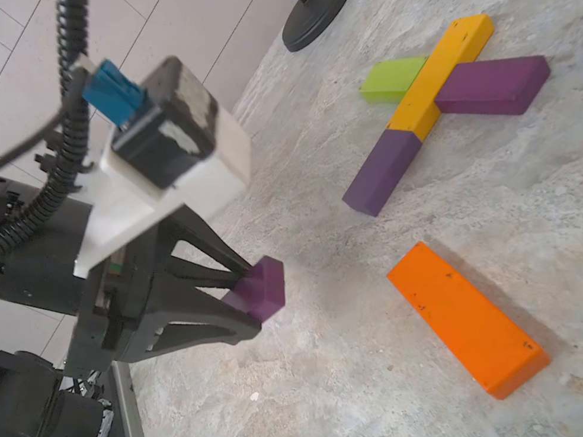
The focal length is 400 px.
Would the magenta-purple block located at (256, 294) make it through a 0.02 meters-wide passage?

nope

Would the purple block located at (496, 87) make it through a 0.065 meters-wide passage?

yep

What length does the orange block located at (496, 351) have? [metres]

0.088 meters

